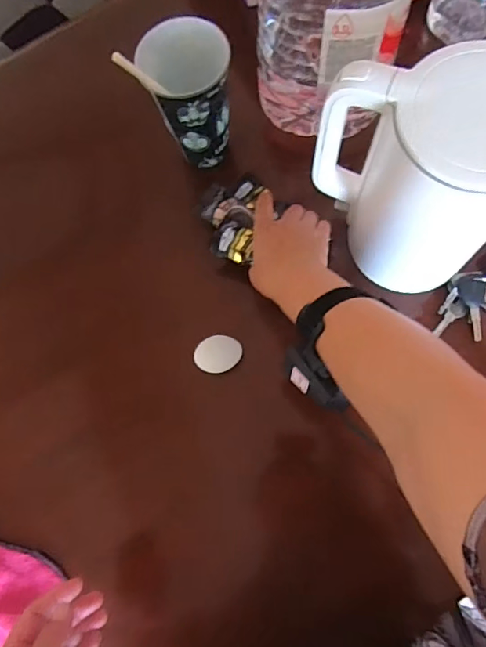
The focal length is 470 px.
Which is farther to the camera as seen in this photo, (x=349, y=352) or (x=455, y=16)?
(x=455, y=16)

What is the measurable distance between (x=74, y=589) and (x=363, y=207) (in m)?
0.452

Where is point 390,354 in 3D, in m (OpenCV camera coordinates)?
(0.098, 0.021, 0.310)

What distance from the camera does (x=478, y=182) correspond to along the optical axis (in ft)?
1.113

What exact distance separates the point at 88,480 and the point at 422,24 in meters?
0.723

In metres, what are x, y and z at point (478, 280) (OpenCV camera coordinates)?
(0.261, -0.047, 0.516)

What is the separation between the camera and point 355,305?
0.356 meters

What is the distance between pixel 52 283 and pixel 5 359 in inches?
4.52

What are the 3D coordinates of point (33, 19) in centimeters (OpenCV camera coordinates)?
(-48.2, -70.0, 107.1)

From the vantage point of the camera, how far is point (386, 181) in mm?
409

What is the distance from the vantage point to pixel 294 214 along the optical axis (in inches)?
20.00

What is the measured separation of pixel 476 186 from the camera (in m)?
0.339

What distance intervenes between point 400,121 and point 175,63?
272mm

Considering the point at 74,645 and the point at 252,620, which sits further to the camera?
the point at 252,620

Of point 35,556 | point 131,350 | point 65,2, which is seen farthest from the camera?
point 65,2

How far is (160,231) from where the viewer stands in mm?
613

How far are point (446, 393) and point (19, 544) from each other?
0.478 meters

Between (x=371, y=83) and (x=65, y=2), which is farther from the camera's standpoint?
(x=65, y=2)

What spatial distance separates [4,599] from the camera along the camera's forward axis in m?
0.482

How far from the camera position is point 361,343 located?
0.333 metres

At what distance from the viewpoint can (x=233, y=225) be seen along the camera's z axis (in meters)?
0.525

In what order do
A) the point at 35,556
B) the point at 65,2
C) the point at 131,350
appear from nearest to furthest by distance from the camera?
the point at 35,556, the point at 131,350, the point at 65,2

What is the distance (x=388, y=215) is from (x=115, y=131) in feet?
1.300
